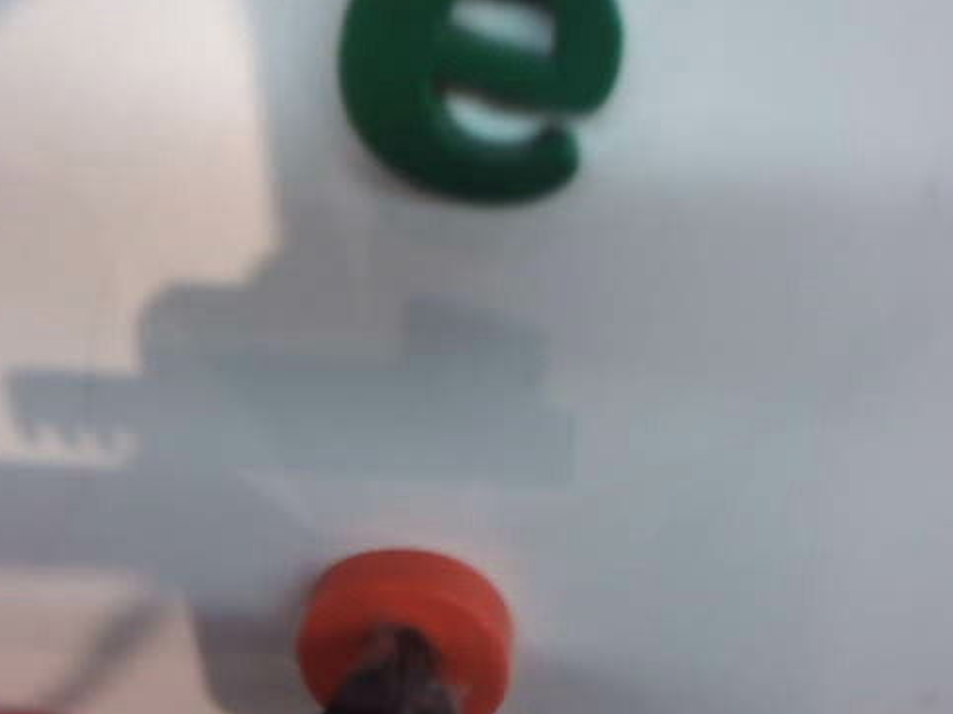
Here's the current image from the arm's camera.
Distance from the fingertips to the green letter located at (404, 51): 6 centimetres.
